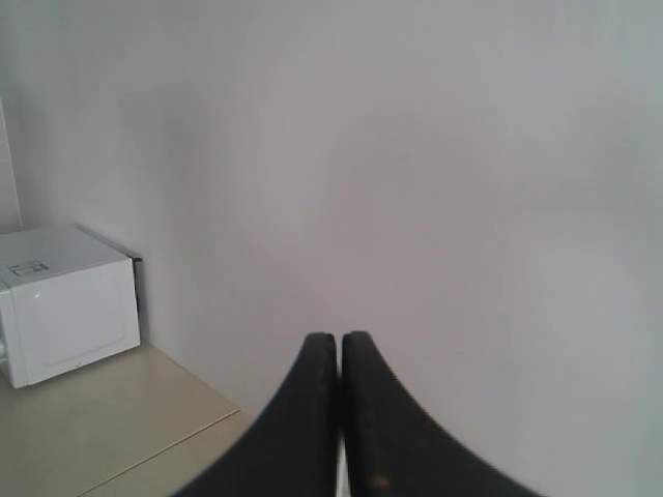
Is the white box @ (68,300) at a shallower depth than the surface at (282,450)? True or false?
false
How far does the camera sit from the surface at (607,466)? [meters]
About 0.551 meters from the camera.
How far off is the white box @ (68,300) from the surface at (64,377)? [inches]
It comes to 7.3 inches.
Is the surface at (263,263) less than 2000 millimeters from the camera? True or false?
true
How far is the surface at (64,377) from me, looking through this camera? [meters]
That's 1.201 meters.
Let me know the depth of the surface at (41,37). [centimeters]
Depth: 136.5 centimeters.
